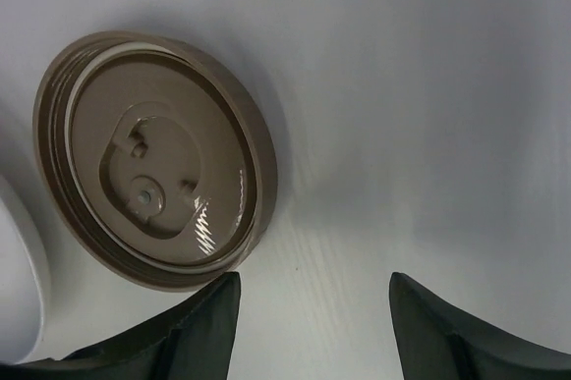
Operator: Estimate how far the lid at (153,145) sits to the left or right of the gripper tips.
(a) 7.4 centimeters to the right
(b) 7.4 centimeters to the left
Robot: b
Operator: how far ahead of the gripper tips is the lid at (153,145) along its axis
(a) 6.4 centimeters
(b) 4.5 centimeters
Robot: a
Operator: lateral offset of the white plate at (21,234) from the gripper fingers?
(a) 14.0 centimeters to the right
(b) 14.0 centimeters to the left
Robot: b
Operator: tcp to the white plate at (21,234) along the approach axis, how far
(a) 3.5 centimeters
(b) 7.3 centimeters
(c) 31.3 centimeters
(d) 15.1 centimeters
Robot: a
